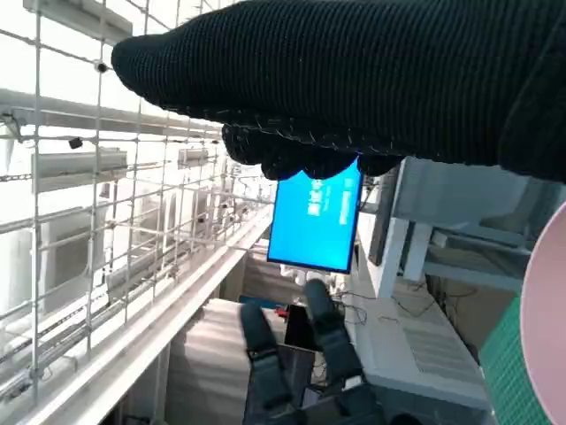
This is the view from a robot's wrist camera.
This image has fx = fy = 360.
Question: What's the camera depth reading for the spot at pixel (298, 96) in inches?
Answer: approximately 2.7 inches

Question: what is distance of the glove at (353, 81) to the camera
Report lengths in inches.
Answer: approximately 2.5 inches

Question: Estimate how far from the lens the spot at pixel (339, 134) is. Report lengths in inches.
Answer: approximately 2.7 inches

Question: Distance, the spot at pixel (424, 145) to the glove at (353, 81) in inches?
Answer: approximately 0.7 inches

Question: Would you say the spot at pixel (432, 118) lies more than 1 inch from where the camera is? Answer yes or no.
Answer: yes

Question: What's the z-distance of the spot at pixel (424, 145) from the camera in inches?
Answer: approximately 2.5 inches

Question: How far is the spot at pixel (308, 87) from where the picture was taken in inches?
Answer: approximately 2.6 inches

